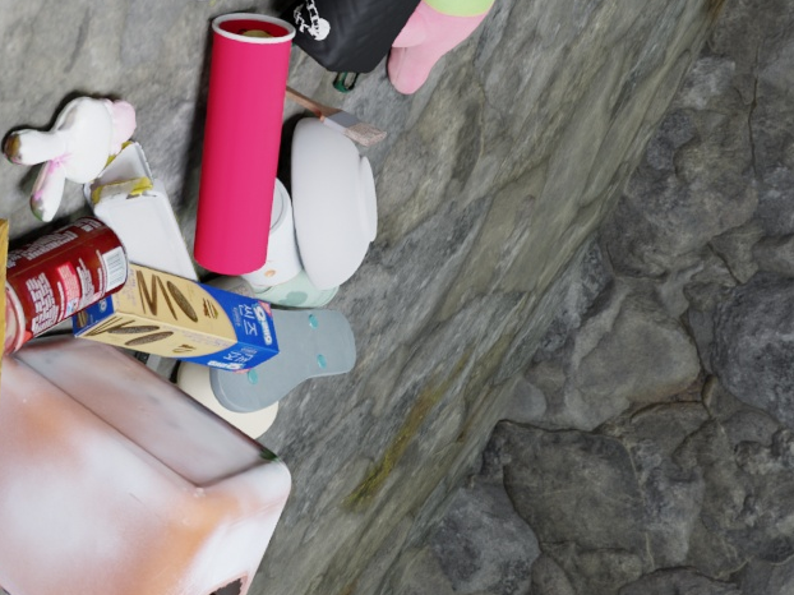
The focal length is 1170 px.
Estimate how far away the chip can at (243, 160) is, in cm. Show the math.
Edge pixels: (253, 14), (234, 275)
Actual span across the line of sight ≈ 22.8 cm
Span in pixels = sqrt((253 - 234)^2 + (275 - 14)^2) = 262 px
Depth = focal length * actual span / span in pixels = 1170 * 22.8 / 262 = 101.8 cm
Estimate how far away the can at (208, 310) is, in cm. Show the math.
Edge pixels: (147, 310), (267, 338)
Actual span across the line of sight ≈ 12.4 cm
Span in pixels = sqrt((267 - 147)^2 + (338 - 310)^2) = 123 px
Depth = focal length * actual span / span in pixels = 1170 * 12.4 / 123 = 118.0 cm
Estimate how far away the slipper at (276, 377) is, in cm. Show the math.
Edge pixels: (211, 384), (350, 323)
Actual span across the line of sight ≈ 15.8 cm
Span in pixels = sqrt((350 - 211)^2 + (384 - 323)^2) = 152 px
Depth = focal length * actual span / span in pixels = 1170 * 15.8 / 152 = 121.6 cm
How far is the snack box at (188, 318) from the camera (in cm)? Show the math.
Edge pixels: (86, 308), (278, 353)
Actual span across the line of sight ≈ 17.6 cm
Span in pixels = sqrt((278 - 86)^2 + (353 - 308)^2) = 197 px
Depth = focal length * actual span / span in pixels = 1170 * 17.6 / 197 = 104.5 cm
